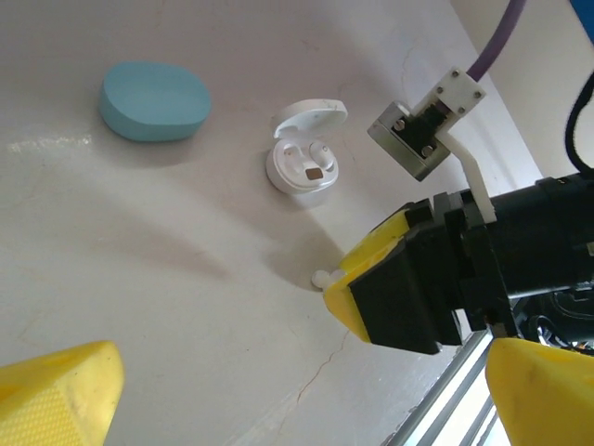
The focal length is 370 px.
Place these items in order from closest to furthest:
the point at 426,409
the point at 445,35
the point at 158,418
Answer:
1. the point at 158,418
2. the point at 426,409
3. the point at 445,35

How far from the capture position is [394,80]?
415 millimetres

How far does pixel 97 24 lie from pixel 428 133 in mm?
205

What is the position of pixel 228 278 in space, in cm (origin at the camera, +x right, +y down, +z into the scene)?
(-4.1, 3.3, 21.6)

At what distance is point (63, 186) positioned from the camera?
0.180m

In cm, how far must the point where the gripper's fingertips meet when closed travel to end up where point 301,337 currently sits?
14.3

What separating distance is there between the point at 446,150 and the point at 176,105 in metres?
0.147

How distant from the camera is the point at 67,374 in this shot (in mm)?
74

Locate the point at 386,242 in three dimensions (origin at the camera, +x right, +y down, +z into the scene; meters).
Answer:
(0.060, 0.013, 0.246)

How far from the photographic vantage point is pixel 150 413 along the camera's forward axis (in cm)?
16.9

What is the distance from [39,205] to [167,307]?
77 mm

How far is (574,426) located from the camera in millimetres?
65

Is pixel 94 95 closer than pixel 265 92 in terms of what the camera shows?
Yes

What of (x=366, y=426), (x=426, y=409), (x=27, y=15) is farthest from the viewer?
(x=426, y=409)

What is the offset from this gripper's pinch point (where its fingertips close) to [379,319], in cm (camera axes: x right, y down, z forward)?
(4.1, 1.6, 9.8)

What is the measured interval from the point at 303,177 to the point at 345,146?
85mm

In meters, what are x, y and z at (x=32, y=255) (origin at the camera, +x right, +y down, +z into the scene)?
(-0.120, 0.015, 0.163)

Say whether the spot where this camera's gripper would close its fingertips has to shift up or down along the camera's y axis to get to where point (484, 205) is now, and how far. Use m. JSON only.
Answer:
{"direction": "up", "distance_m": 0.043}

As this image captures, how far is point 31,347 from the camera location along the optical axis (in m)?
0.152

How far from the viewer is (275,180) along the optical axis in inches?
9.96

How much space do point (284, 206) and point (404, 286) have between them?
10.8 cm

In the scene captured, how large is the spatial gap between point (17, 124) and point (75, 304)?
0.306ft

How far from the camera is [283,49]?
0.315 m

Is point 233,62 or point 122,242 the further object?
point 233,62

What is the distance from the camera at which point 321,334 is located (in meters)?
0.241

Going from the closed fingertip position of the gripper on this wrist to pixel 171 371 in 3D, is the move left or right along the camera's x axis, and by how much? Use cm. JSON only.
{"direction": "left", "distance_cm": 6.4}

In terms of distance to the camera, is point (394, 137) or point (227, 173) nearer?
point (394, 137)
